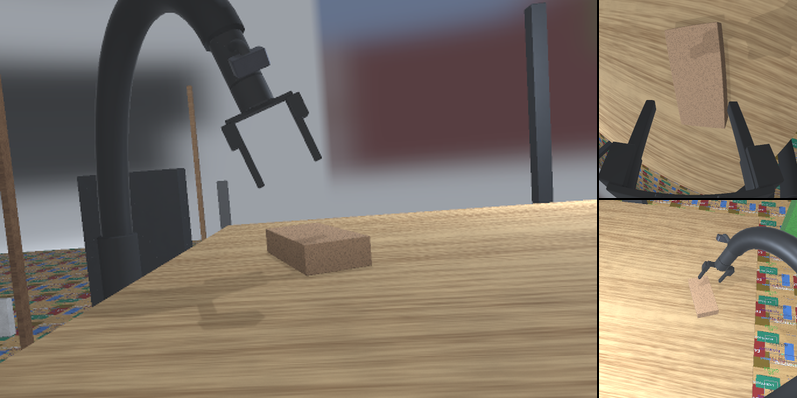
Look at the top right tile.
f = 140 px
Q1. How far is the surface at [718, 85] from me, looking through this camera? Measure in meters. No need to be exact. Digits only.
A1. 0.25

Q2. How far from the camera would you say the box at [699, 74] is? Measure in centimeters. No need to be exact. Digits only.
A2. 25

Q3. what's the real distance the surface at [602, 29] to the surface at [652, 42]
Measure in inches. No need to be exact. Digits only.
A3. 8

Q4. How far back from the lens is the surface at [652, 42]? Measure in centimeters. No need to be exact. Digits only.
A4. 30

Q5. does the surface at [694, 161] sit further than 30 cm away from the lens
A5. Yes.

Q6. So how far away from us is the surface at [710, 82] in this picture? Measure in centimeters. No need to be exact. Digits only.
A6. 25

